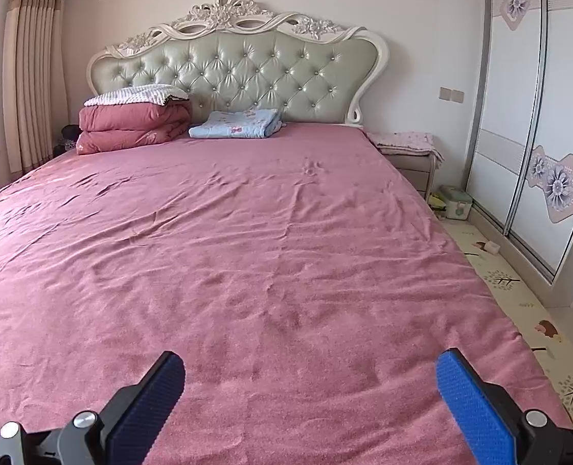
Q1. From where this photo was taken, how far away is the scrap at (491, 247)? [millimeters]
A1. Approx. 1629 mm

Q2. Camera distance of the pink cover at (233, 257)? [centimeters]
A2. Approx. 52.9 cm

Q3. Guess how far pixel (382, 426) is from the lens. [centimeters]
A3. Approx. 24.3 cm

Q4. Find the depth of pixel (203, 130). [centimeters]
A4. Approx. 163.2 cm

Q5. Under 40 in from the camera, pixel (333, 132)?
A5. No

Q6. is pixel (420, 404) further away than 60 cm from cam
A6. No

